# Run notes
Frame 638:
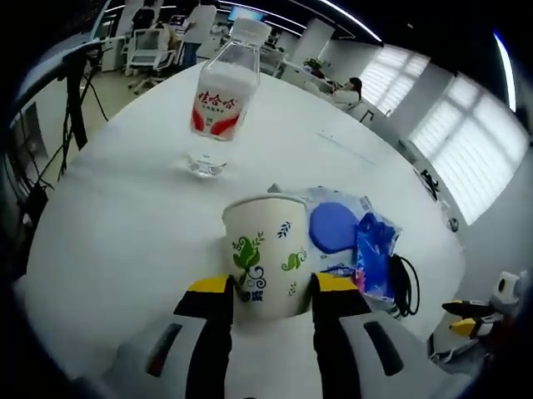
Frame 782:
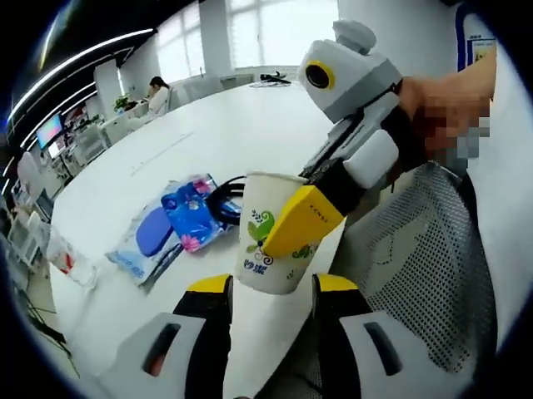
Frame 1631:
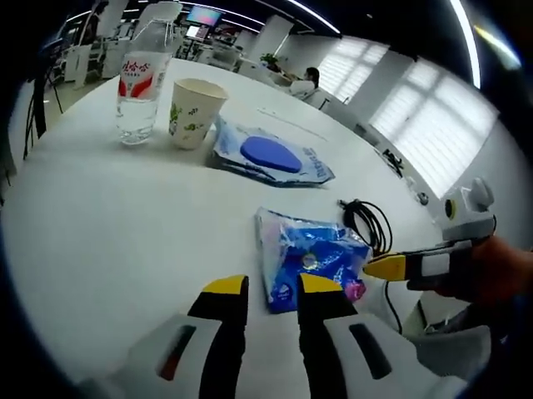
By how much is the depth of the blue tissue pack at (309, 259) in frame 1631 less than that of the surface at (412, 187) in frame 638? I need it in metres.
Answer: 0.533
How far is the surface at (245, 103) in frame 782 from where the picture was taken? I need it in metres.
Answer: 0.840
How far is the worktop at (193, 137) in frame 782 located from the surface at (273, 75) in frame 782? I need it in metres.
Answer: 1.417
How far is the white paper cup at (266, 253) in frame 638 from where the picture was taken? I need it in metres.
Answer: 0.101
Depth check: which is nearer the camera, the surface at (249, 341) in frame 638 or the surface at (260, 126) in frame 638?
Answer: surface at (249, 341) in frame 638
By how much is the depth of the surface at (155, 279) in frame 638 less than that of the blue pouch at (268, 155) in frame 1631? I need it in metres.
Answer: 0.157
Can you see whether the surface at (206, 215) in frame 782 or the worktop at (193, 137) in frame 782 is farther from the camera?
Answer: worktop at (193, 137) in frame 782
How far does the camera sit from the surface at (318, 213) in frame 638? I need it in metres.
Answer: 0.228
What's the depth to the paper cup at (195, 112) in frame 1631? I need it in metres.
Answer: 0.167
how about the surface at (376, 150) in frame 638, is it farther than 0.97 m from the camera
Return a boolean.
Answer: false
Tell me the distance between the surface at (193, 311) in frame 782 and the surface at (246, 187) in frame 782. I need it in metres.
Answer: 0.086
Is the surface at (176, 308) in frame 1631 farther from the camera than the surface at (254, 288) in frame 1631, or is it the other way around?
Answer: surface at (254, 288) in frame 1631
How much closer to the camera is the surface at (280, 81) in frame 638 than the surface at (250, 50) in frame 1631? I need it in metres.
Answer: 3.277
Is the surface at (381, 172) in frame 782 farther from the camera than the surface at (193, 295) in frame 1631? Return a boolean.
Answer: false
